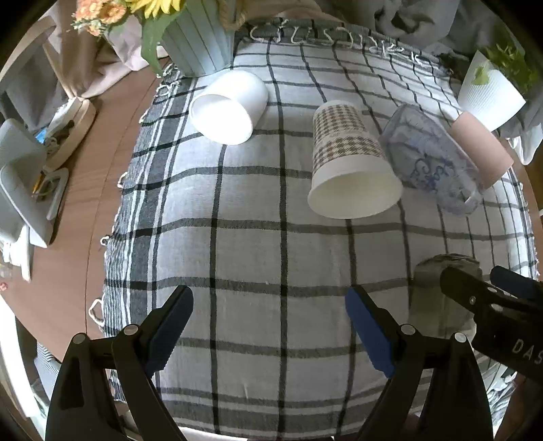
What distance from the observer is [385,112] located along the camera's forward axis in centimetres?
22.2

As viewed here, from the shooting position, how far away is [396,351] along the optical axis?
0.188 feet

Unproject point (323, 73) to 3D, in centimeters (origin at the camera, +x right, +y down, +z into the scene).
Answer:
(8.5, -24.4, 24.8)

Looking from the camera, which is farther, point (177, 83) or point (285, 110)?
point (177, 83)

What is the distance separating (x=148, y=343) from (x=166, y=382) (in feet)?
0.474

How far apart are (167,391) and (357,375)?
180mm

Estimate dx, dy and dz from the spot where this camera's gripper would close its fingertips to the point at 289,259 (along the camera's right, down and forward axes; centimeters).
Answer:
(1.7, -1.0, 4.4)

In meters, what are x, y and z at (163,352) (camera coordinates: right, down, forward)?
(-0.043, 0.050, 0.066)

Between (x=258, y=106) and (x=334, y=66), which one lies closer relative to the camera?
(x=258, y=106)

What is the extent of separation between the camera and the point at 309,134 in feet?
0.688

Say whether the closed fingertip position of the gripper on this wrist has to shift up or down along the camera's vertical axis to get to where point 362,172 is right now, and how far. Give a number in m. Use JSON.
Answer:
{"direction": "up", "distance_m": 0.072}

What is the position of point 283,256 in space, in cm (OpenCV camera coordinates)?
(1.2, 2.2, 17.5)

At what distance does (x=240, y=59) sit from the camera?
0.885 ft

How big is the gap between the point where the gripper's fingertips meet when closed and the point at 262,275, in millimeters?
41

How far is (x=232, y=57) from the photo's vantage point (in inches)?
10.49

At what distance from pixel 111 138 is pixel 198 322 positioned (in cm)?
31.0

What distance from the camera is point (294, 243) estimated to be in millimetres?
178

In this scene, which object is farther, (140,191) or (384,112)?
(384,112)

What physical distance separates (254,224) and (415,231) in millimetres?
163

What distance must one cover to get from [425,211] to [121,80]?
63.8cm

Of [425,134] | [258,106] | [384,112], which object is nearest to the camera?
[425,134]

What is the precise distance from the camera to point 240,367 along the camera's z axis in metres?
0.149

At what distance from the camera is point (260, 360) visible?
151 millimetres

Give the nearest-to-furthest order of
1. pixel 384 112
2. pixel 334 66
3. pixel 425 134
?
pixel 425 134 → pixel 384 112 → pixel 334 66

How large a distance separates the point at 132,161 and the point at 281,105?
0.660 feet

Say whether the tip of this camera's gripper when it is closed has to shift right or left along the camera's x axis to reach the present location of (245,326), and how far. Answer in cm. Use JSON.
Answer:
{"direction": "left", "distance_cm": 1.9}

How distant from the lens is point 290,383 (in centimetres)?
14.3
